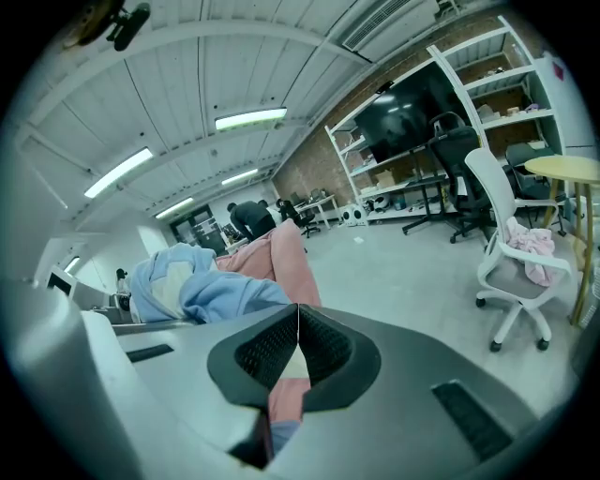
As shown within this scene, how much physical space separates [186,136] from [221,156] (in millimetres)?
1303

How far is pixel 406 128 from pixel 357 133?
1351 millimetres

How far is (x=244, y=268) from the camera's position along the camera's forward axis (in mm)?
523

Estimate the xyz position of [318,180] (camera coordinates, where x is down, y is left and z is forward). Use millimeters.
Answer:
(-1575, -500, 3799)

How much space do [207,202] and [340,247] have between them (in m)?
4.454

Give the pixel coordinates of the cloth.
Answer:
(192, 286)

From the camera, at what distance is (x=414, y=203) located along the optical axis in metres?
1.886

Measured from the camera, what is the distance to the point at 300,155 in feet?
12.730

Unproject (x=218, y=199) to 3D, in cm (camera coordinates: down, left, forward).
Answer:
(-129.0, 279.9, 441.0)

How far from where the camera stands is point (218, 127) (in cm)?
160.3

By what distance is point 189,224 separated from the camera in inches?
153.20

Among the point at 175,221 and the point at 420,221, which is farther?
the point at 175,221

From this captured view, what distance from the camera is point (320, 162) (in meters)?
3.424

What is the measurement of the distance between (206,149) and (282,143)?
7.603 ft

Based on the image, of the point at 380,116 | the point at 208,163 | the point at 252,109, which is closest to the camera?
the point at 380,116

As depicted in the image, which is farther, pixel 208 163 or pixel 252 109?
pixel 208 163

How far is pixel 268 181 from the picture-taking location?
535.9cm

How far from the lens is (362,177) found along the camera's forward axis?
2643mm
